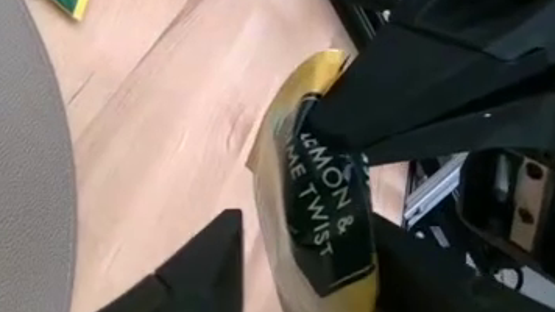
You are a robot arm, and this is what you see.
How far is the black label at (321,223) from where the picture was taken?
98 mm.
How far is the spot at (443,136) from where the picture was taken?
114 mm.
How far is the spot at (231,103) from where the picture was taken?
345 mm.
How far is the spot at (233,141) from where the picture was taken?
337 mm.
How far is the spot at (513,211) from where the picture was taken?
189 mm.
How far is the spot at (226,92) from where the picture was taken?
344 mm.
